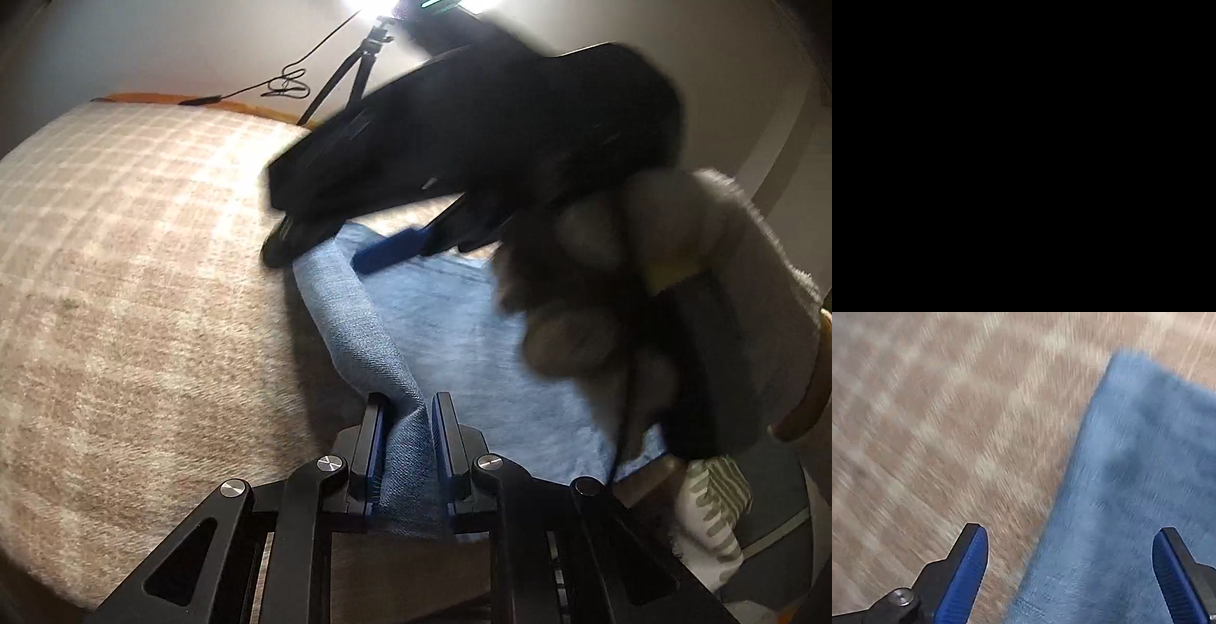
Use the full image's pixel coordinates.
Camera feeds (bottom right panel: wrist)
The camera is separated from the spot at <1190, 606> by 7.6 cm.
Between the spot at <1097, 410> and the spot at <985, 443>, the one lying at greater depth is the spot at <985, 443>.
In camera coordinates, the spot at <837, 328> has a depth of 29.2 cm.
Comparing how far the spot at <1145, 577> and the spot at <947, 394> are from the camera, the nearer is the spot at <1145, 577>.
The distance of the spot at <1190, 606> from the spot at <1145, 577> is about 7.0 cm.
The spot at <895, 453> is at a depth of 22.7 cm.
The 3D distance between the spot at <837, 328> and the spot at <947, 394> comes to 18.0 cm.
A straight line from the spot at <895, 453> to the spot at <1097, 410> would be 14.0 cm long.
